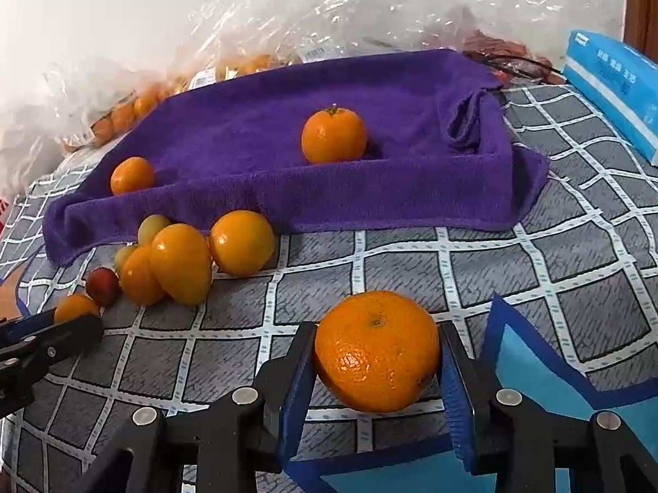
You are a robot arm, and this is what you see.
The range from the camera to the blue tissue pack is 18.2 centimeters.
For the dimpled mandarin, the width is 3.9 centimeters.
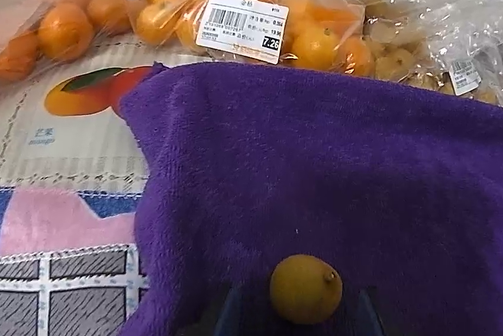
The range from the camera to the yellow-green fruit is 12.5 centimeters.
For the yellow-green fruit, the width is 2.6 centimeters.
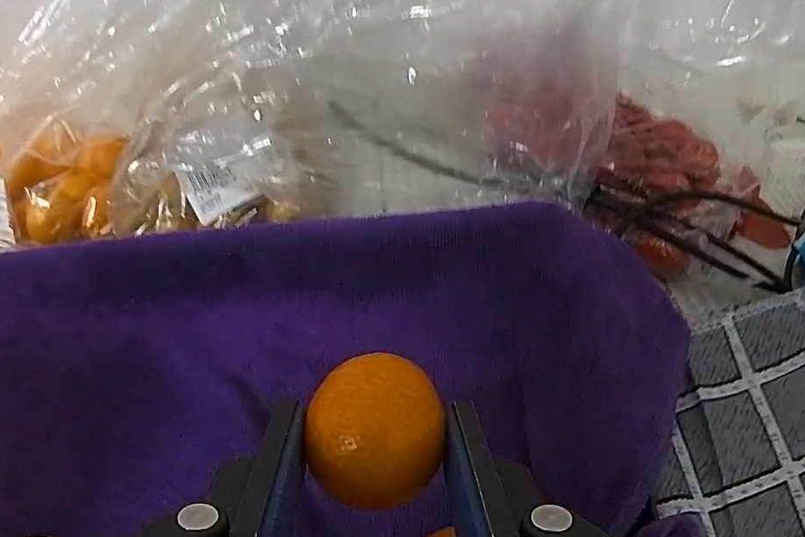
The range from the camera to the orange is 10.3 centimeters.
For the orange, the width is 2.9 centimeters.
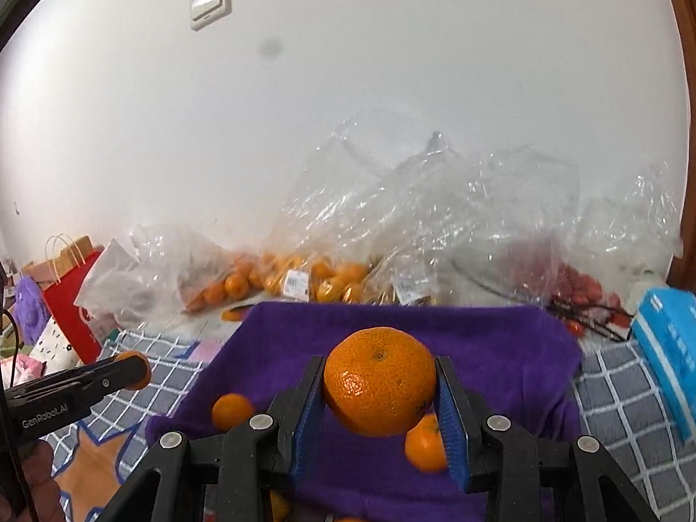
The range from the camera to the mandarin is 9.5 centimeters.
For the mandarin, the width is 3.9 centimeters.
